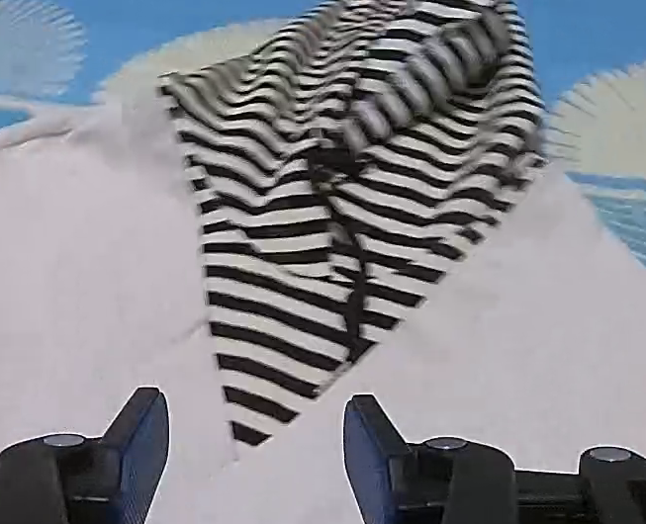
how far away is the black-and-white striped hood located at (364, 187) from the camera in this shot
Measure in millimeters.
Approximately 398 millimeters.
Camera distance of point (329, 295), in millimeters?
Approximately 353 millimeters.
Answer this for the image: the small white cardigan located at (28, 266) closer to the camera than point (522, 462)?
No.
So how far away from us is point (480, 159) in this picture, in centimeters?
Approximately 39.1 centimeters.
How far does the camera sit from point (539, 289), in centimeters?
Approximately 34.7 centimeters.
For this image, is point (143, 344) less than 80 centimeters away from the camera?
Yes.
